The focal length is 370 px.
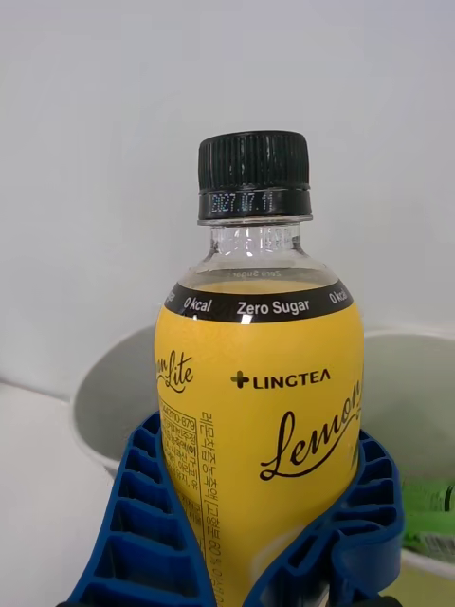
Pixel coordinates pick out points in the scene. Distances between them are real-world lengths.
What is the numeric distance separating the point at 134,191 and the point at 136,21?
0.441ft

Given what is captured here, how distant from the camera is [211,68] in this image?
0.285 meters

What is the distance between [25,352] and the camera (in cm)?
65.4

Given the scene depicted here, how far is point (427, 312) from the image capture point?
1.067 ft

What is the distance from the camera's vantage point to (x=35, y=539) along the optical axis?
1.560 feet

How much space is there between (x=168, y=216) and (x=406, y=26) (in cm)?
23.1

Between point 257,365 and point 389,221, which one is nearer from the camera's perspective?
point 257,365

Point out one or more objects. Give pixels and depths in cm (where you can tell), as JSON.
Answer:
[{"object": "light green bin", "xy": [408, 379], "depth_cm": 35.5}, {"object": "green bottle", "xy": [430, 516]}]

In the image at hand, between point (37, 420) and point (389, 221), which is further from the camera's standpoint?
point (37, 420)

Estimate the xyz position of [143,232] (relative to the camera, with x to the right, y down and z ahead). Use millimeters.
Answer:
(-85, -74, 385)

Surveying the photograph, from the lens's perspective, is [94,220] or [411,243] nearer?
[411,243]

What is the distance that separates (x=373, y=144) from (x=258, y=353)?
22.7 centimetres

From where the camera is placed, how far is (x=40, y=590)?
0.425 meters

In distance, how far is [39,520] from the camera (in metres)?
0.498

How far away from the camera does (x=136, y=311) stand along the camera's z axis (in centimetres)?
46.8

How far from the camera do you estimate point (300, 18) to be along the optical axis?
247 mm

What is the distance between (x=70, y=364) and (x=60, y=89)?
420 millimetres

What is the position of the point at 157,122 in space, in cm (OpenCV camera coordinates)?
(-6.0, -15.8, 32.2)
